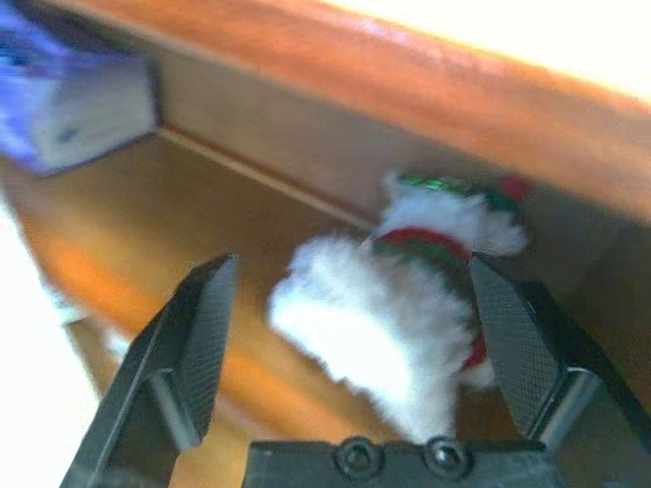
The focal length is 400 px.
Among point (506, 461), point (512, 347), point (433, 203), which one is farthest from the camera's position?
point (433, 203)

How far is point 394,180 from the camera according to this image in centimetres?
27.0

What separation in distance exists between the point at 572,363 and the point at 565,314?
1.4cm

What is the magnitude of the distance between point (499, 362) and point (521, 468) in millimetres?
37

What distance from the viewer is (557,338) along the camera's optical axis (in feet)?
0.249

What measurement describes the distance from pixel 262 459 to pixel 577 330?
0.064 m

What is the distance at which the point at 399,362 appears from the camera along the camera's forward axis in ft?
0.503

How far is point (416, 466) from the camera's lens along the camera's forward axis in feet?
0.204

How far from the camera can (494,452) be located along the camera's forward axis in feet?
0.206

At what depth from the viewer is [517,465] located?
0.202ft

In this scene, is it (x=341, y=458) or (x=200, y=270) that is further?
(x=200, y=270)

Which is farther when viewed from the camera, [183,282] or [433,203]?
[433,203]

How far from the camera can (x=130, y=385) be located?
68 mm

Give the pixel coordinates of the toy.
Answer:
[407, 316]

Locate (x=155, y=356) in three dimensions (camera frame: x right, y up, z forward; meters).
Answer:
(-0.030, -0.020, 0.072)

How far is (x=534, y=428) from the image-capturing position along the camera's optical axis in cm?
7.8

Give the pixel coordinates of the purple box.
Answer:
[61,102]

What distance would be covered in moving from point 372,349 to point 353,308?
1.8 centimetres

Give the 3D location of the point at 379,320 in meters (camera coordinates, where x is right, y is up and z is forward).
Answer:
(0.023, -0.030, 0.156)
